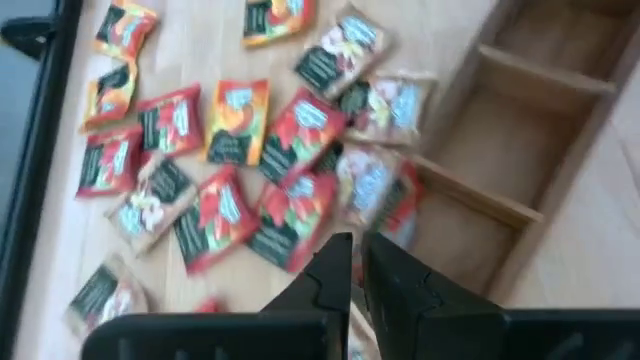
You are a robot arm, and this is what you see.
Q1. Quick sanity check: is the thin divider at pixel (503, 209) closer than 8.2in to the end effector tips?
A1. Yes

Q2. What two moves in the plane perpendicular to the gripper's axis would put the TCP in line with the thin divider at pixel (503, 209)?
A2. Right by 4.0in, down by 1.1in

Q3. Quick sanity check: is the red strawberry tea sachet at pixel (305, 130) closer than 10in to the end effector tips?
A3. Yes

